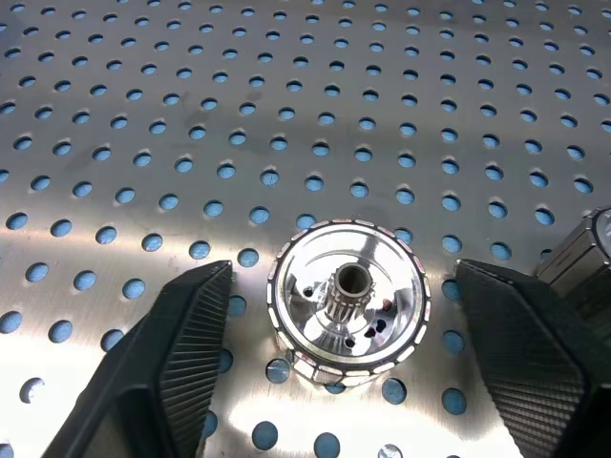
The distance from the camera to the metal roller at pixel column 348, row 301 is 8.5 centimeters.
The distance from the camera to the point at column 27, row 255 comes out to 11.7 centimeters.
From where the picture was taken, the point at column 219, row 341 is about 8.8 centimeters away.
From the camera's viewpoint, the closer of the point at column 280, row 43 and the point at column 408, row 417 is the point at column 408, row 417.
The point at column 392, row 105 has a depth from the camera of 15.2 centimeters.
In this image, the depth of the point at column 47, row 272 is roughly 11.4 centimeters.
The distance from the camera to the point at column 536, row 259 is 11.9 centimeters.
